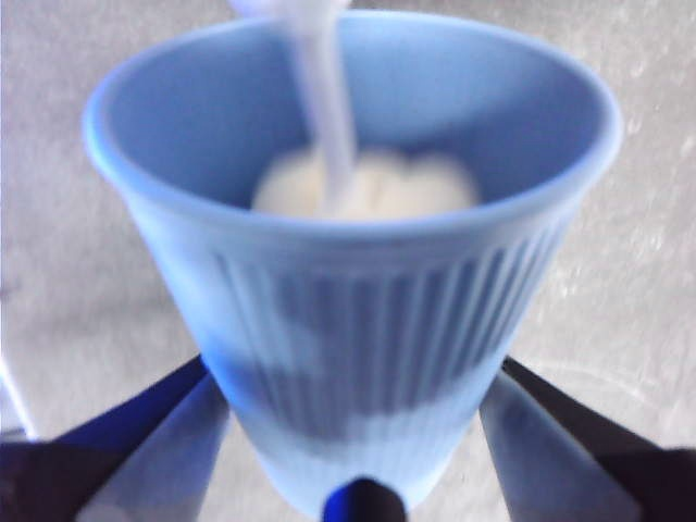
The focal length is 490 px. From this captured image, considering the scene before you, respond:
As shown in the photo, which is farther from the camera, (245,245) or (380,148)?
(380,148)

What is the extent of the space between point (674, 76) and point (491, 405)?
306 mm

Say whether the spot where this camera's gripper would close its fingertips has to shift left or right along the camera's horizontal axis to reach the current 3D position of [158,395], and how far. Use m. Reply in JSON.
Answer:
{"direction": "left", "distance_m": 0.038}

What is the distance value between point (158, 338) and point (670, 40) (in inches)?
13.05

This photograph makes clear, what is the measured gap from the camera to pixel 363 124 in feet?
0.393

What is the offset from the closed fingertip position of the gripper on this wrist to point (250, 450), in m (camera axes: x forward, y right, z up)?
(0.118, -0.054, -0.072)

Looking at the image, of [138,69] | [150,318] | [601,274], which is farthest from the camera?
[601,274]

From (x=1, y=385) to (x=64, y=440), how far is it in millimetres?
116

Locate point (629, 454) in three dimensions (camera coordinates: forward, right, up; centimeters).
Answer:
(7.8, 4.3, -3.1)

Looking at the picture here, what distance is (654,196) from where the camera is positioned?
36.6 centimetres

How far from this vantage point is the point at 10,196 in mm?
149

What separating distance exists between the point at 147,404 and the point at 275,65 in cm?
7.4

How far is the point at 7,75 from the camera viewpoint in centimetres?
13.6

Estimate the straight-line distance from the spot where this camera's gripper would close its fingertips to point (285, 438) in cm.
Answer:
4.5

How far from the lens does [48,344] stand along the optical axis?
174mm

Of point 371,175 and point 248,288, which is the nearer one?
point 248,288

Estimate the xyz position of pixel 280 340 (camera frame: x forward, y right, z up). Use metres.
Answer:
(0.072, -0.011, -0.012)

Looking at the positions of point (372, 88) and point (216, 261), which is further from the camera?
point (372, 88)

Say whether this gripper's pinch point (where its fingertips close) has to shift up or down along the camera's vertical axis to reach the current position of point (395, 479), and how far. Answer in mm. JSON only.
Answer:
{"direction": "down", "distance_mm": 18}

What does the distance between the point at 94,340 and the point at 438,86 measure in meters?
0.153

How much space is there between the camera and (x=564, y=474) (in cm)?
8.6

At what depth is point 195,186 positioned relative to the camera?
9.9 centimetres

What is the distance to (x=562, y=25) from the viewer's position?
0.798ft

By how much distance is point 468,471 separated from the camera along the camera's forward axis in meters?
0.393

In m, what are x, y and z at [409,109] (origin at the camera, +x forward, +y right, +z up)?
(0.114, 0.012, 0.035)

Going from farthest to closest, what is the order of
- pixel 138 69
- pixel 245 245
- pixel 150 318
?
pixel 150 318 > pixel 138 69 > pixel 245 245

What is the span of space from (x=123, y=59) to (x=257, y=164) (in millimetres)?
71
